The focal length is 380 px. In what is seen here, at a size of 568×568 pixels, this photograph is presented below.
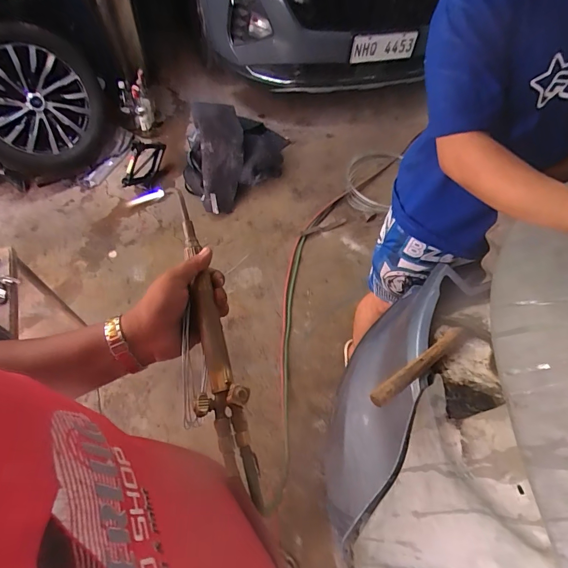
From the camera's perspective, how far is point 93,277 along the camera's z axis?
1.681m

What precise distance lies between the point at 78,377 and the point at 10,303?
60.6 cm

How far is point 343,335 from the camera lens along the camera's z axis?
1.585 metres

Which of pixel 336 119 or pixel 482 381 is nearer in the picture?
pixel 482 381

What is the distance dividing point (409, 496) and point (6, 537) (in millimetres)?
558

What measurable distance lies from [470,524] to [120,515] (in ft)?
1.386

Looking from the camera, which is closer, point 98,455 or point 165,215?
point 98,455

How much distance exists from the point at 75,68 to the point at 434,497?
2.018 metres

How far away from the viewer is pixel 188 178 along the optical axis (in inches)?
71.37

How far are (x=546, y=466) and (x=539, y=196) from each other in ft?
1.274

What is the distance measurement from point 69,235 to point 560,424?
73.21 inches

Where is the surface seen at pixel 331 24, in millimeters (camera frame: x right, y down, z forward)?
(215, -1173, 1712)

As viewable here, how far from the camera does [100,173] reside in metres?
1.917

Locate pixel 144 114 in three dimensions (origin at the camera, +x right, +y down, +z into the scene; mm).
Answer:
(-708, -863, 1922)

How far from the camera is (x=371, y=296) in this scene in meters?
1.326

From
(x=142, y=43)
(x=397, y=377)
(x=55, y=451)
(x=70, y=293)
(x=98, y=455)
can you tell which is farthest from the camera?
(x=142, y=43)

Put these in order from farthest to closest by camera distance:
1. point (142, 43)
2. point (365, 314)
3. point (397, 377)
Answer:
1. point (142, 43)
2. point (365, 314)
3. point (397, 377)

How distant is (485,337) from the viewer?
622mm

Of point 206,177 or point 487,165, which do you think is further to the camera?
point 206,177

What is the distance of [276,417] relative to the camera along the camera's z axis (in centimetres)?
146.2

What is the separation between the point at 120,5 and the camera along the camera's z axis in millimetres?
1817

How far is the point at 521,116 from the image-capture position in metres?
0.668

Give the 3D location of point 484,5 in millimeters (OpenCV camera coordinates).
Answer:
(306, -426, 578)
